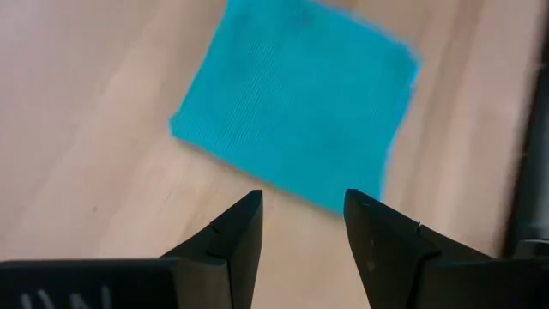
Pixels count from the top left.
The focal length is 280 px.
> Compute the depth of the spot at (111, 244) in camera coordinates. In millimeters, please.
It's 176 mm away.
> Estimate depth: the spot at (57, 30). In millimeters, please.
198 mm or so.
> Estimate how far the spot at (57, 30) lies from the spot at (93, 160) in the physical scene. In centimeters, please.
About 10.1 cm, straight-line.
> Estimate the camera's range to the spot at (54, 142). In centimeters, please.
18.3 cm from the camera.
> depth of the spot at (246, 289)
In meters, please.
It's roughly 0.076 m from the lens.
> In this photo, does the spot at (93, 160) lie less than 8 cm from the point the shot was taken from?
Nope
